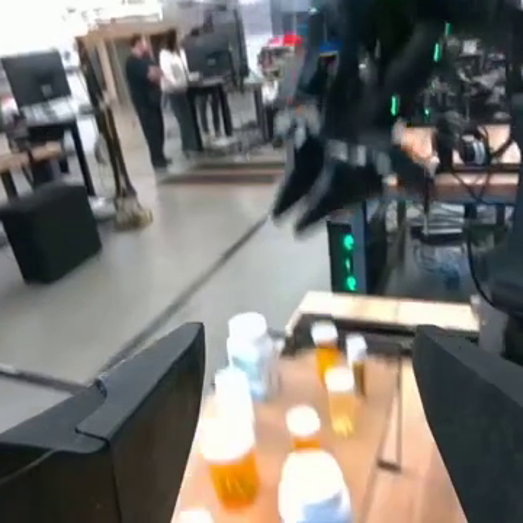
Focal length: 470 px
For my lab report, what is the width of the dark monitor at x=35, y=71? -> 0.43 m
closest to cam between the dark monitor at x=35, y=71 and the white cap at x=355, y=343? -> The white cap
